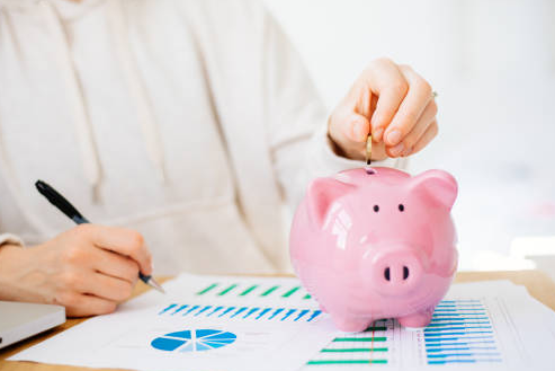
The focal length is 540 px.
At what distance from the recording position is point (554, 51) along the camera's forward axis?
2.53 metres

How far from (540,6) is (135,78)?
2177 millimetres

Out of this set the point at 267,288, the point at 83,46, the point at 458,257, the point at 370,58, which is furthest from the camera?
the point at 370,58

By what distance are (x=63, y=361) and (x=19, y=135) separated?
1.95 feet

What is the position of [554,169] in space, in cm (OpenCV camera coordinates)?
(129, -7, 257)

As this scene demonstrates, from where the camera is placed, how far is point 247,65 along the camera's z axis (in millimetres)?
1048

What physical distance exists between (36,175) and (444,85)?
6.43ft

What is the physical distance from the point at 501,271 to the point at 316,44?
5.53ft

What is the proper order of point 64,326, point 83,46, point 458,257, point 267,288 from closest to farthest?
point 458,257 → point 64,326 → point 267,288 → point 83,46

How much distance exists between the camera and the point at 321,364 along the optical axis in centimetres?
44

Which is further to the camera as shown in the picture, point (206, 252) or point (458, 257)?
point (206, 252)

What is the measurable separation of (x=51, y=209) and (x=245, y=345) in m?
0.62

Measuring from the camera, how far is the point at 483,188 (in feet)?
8.60

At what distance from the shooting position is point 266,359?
457 millimetres

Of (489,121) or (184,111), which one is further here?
(489,121)

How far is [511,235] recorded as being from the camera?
230 cm

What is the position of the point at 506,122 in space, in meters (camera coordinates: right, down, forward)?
(1.09, -0.30, 2.60)

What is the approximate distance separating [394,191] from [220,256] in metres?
0.63

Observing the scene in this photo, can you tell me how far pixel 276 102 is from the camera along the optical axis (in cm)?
103

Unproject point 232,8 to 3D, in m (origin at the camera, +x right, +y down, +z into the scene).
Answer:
(-0.09, -0.36, 1.09)

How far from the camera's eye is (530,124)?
8.52 feet

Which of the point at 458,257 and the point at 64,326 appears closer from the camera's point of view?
the point at 458,257

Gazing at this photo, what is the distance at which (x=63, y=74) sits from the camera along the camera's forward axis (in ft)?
3.17
